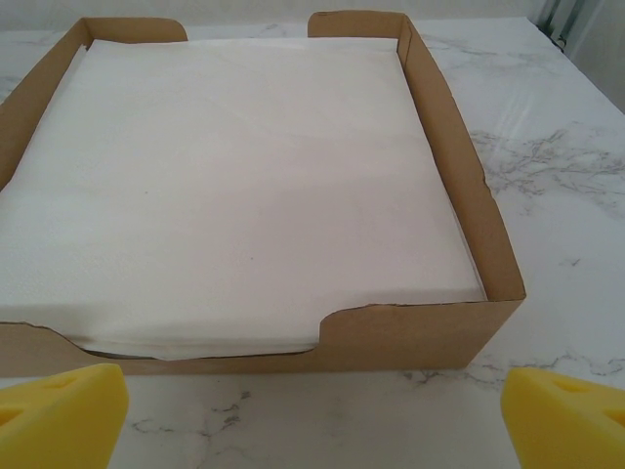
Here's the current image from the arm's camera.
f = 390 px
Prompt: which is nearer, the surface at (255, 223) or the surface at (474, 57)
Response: The surface at (255, 223)

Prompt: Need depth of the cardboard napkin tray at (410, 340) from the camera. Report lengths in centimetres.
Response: 13.5 centimeters

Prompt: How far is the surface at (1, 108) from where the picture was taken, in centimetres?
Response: 17.8 centimeters

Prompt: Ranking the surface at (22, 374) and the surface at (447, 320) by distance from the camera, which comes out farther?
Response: The surface at (22, 374)

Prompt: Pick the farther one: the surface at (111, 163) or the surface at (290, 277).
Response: The surface at (111, 163)

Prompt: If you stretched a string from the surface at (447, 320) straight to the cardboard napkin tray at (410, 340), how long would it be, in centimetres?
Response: 1.7 centimeters

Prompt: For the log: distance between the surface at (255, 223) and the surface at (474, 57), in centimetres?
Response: 28.0 centimeters

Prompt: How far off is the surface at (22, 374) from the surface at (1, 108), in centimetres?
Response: 12.1 centimeters

